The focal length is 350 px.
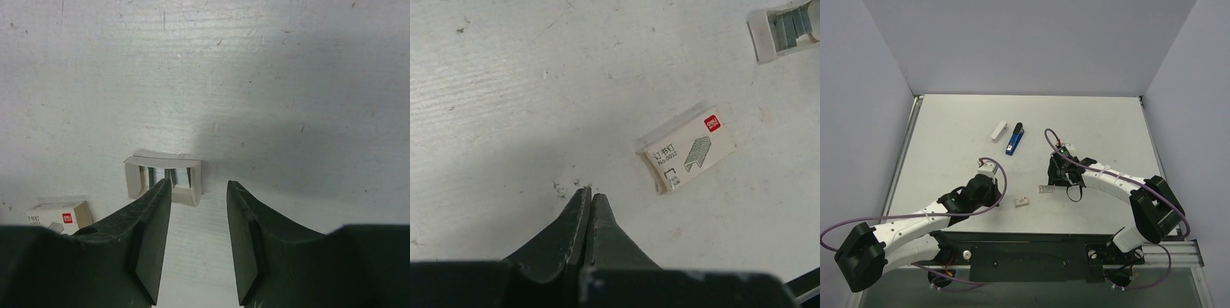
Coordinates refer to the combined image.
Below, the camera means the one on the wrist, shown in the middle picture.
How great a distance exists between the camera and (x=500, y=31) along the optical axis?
18.5 centimetres

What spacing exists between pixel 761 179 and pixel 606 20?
148 millimetres

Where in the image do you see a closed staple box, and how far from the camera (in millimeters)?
[687,152], 205 millimeters

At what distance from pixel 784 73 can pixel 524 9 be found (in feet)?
0.581

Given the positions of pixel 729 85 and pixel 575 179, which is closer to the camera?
pixel 575 179

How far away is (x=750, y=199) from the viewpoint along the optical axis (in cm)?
24.4

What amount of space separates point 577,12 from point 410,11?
8.5 cm

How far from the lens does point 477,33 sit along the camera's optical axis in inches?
7.16

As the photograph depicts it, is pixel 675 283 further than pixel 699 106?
No

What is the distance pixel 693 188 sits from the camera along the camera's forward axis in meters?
0.229

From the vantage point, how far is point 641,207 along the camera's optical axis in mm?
218

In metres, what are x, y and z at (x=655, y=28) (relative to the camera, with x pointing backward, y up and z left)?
(-0.214, 0.076, -0.024)

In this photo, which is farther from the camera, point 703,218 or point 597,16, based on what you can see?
point 703,218

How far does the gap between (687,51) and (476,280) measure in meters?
0.212

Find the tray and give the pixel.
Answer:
(791, 25)

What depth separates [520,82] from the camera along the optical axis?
0.623ft

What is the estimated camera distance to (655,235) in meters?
0.222

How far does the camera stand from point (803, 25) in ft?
0.802

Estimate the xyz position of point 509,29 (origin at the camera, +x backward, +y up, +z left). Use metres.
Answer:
(-0.187, 0.066, 0.056)
